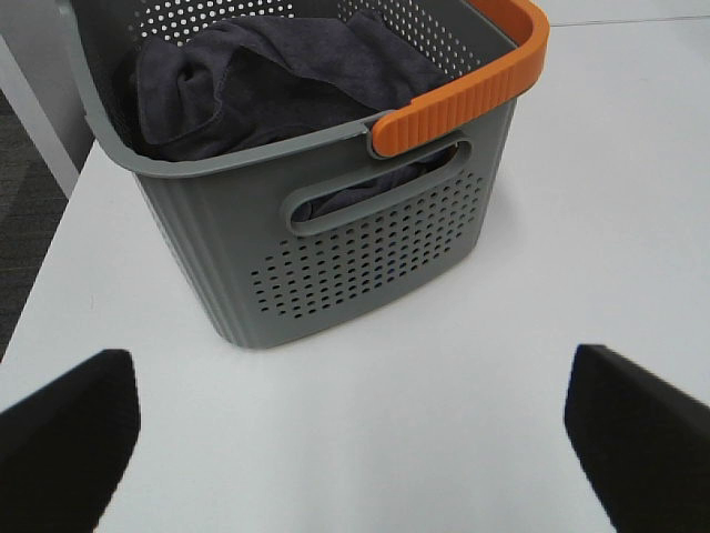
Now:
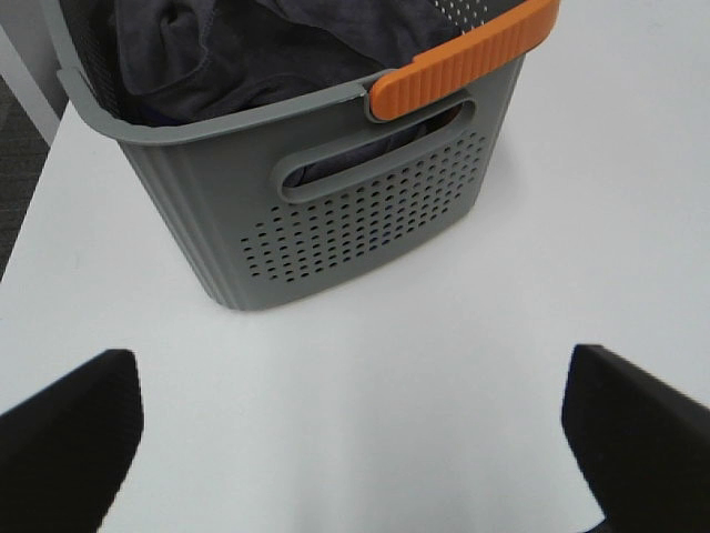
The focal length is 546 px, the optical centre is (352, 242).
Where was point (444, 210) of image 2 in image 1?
[446, 249]
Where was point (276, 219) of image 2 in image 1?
[285, 253]
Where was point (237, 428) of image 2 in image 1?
[245, 464]
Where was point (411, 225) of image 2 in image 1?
[414, 263]
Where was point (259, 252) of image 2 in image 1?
[268, 286]
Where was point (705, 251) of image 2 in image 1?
[703, 287]
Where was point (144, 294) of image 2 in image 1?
[155, 334]
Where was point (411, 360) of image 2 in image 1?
[417, 396]
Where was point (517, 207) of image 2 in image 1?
[517, 247]
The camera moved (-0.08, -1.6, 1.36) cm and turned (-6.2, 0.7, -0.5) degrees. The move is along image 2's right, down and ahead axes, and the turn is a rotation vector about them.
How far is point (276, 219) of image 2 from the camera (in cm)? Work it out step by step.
Match in image 1: (285, 253)
Lens distortion: small
Corrected for the turn = (285, 253) rotated by (6.2, -0.7, 0.5) degrees = (278, 193)
Parallax in y = 193 - 219 = -26 px
Pixels from centre = 193 - 242 = -49 px
Depth = (focal length * move down - pixels from centre * move ahead) / parallax = (546 * (-1.6) - (-49) * 1.36) / (-26) = (-873.6 - (-66.64)) / (-26) = -806.96 / (-26) = 31.0 cm
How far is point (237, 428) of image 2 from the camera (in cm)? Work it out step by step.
Match in image 1: (245, 464)
Lens distortion: small
Corrected for the turn = (245, 464) rotated by (6.2, -0.7, 0.5) degrees = (240, 397)
Parallax in y = 397 - 428 = -31 px
Pixels from centre = 397 - 242 = 155 px
Depth = (focal length * move down - pixels from centre * move ahead) / parallax = (546 * (-1.6) - 155 * 1.36) / (-31) = (-873.6 - 210.8) / (-31) = -1084.4 / (-31) = 35.0 cm
